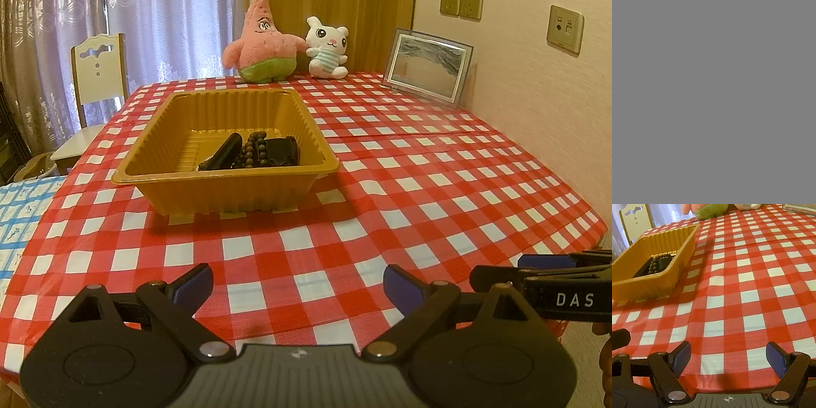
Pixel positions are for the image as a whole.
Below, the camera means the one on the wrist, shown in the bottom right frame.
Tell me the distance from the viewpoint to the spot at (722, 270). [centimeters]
34.9 cm
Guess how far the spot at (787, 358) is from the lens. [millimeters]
91 mm
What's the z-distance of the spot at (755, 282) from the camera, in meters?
0.296 m
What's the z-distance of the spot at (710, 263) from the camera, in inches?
15.2 in
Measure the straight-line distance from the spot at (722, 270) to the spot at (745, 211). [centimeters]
47.5 cm
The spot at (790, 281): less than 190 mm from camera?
no
